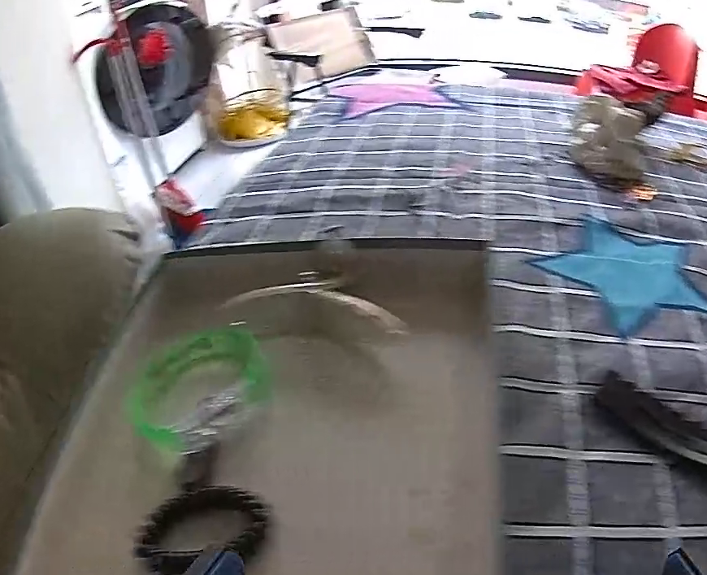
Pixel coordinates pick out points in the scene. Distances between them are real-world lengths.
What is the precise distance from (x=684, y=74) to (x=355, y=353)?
6.017 feet

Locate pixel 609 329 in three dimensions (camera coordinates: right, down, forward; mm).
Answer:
(146, 20, 260)

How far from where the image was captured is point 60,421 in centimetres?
47.2

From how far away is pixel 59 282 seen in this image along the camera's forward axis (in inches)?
20.24

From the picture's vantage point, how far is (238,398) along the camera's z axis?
231 mm

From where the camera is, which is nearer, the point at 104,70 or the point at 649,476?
the point at 649,476

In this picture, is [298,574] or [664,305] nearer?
[298,574]

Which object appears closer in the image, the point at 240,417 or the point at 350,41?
the point at 240,417

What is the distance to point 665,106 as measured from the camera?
42.3 centimetres

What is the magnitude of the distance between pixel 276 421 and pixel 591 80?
1776mm

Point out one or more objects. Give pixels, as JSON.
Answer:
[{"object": "pale necklace", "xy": [369, 311]}, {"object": "black bead bracelet", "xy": [200, 524]}, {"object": "green bangle", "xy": [200, 378]}]

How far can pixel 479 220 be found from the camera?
14.08 inches

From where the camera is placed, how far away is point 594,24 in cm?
186.1

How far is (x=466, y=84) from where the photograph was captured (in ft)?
2.084

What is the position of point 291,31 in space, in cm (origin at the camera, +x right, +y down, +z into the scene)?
(-25.2, -90.6, 160.1)

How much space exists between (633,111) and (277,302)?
0.361 meters

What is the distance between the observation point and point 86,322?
0.508 meters

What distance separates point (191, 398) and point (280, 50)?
61.85 inches
